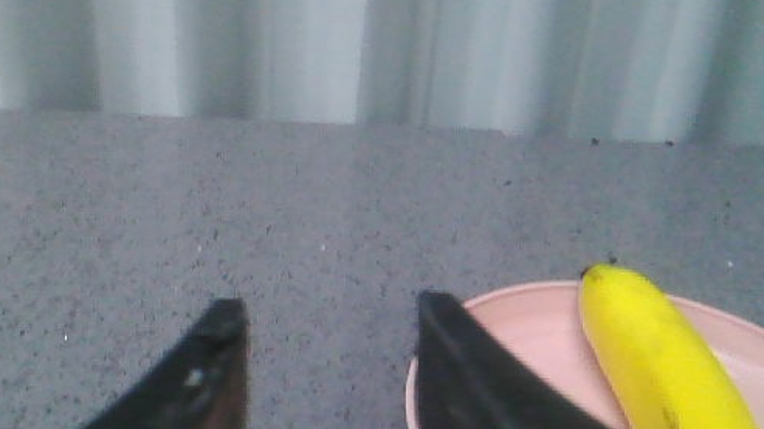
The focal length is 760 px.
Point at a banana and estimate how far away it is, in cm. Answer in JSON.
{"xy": [687, 412], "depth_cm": 28.4}
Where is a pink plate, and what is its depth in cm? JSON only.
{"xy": [532, 316], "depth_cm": 38.4}
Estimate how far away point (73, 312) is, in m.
0.390
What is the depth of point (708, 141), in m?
0.678
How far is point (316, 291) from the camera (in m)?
0.421
